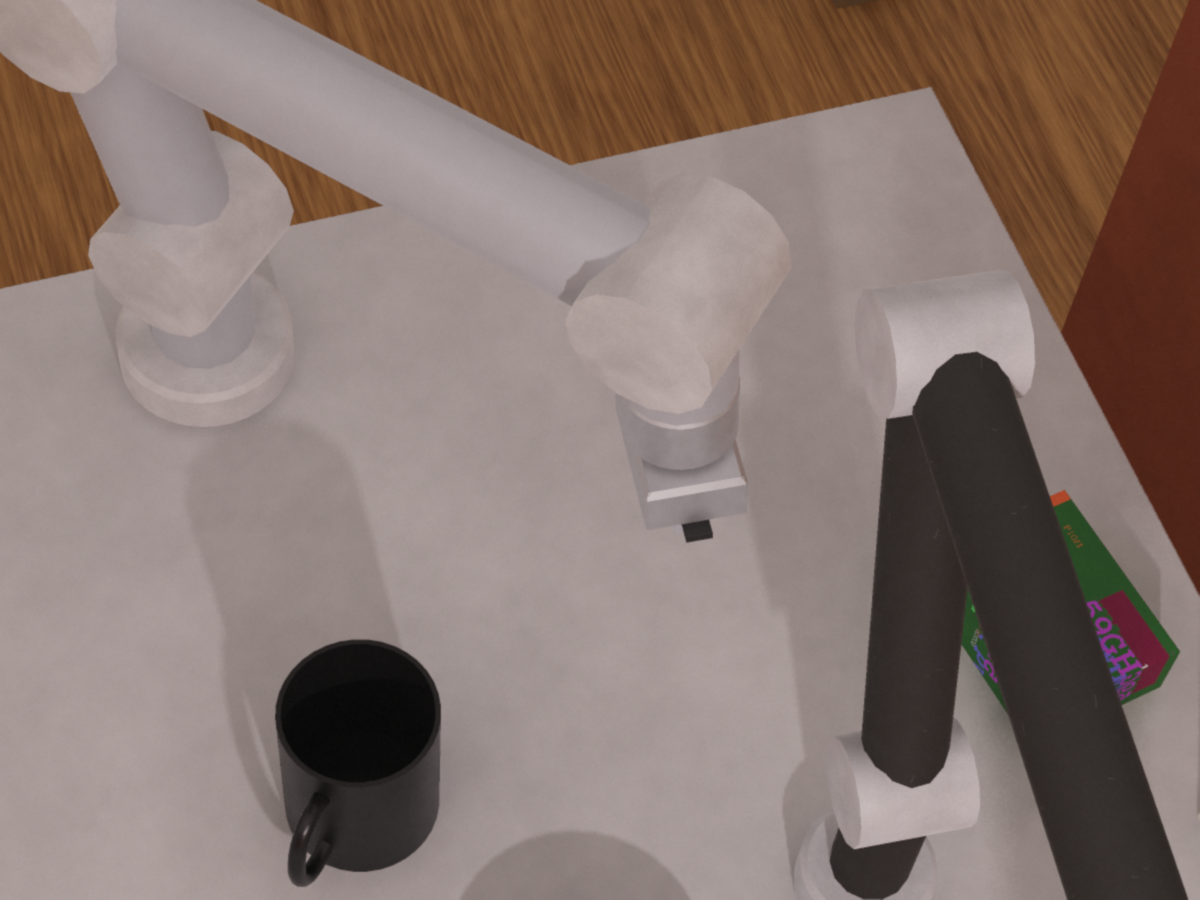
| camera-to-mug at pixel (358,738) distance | 1.40 metres. |
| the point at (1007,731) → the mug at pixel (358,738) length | 0.39 metres. |
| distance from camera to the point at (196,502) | 1.49 metres. |
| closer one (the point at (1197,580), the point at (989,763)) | The point at (989,763). |
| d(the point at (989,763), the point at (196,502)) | 0.51 metres. |
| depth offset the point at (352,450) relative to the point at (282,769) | 0.20 metres. |
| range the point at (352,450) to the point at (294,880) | 0.32 metres. |
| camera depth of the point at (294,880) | 1.30 metres. |
